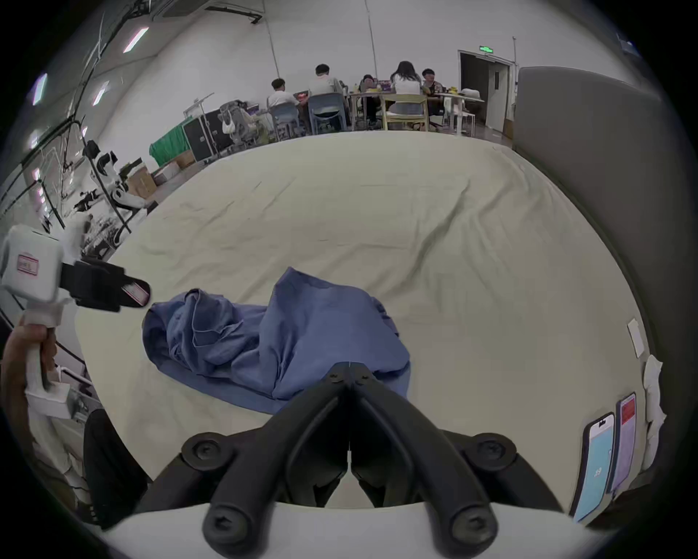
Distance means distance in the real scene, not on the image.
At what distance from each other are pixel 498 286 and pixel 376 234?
0.213 meters

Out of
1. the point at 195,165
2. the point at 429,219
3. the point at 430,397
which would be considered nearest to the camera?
the point at 430,397

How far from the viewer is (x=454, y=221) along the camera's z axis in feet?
1.137

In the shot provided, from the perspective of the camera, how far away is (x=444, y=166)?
0.525 m

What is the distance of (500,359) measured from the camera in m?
0.184

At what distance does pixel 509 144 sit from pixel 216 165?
16.667 feet

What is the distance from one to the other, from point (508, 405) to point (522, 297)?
0.155 m

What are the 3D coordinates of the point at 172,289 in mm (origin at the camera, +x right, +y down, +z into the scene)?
(-366, 20, 329)

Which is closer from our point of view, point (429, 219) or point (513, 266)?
point (513, 266)

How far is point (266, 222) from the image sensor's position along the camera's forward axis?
0.421 m

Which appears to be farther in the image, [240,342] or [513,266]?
[513,266]

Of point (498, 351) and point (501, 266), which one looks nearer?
point (498, 351)

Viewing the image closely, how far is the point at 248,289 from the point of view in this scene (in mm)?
297

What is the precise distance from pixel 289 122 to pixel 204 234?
10.956ft

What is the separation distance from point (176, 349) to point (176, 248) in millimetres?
405

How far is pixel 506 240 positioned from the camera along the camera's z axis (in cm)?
30.2

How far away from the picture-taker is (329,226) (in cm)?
37.7

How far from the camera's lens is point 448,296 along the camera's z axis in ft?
0.818

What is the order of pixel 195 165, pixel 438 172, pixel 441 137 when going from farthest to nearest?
1. pixel 195 165
2. pixel 441 137
3. pixel 438 172

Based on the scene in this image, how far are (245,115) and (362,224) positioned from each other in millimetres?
3927

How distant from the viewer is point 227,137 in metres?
3.928

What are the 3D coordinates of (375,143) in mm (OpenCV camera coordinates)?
(111, -563, 736)

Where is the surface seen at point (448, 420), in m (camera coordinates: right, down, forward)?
(0.097, 0.138, 0.157)
